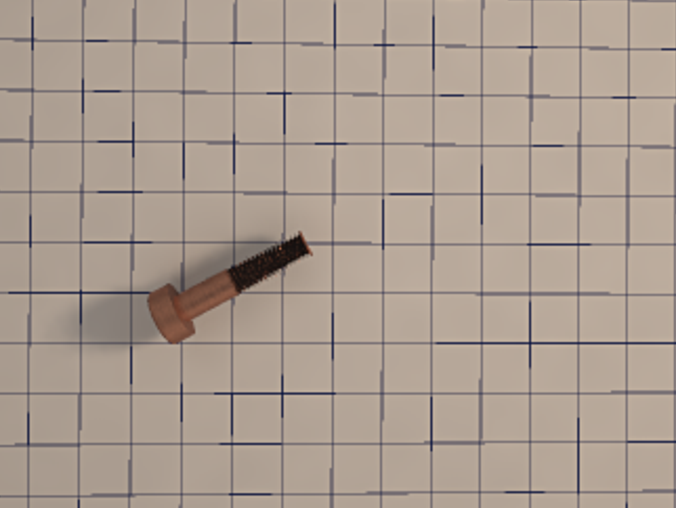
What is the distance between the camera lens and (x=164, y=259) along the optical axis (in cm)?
18.6

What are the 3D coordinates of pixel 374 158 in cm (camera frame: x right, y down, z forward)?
(1.0, -2.7, 18.9)

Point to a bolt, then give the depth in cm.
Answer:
(219, 288), 17.7 cm

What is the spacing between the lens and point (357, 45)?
0.609 ft

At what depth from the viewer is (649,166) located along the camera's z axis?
0.196 metres

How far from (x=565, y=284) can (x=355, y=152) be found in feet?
0.231

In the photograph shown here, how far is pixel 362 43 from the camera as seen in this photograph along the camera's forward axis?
186 mm

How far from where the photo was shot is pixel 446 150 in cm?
19.1

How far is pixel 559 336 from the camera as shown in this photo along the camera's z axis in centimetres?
19.8

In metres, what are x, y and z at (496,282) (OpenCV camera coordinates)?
(0.044, 0.007, 0.195)

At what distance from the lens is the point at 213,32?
0.182m

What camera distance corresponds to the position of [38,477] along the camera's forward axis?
18.9 centimetres
